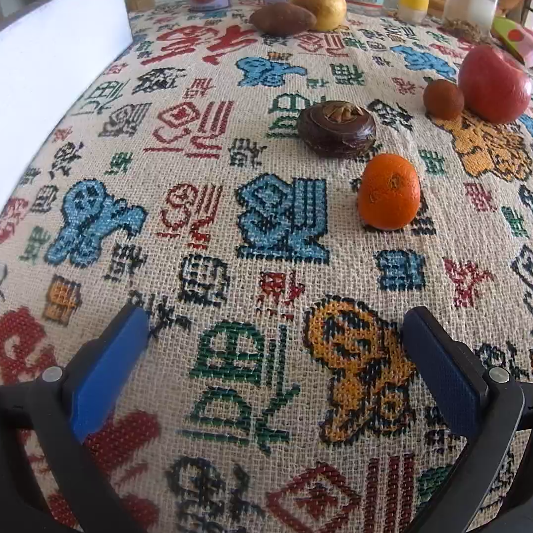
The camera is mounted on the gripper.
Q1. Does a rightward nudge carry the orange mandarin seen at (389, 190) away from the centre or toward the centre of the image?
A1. away from the centre

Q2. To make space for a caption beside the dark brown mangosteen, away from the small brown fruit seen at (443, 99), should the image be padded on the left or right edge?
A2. left

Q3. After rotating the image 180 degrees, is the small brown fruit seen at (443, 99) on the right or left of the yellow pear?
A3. left

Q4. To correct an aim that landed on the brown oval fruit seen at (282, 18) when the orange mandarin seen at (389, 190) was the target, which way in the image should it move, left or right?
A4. right

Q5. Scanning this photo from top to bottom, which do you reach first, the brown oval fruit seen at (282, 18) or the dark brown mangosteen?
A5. the brown oval fruit

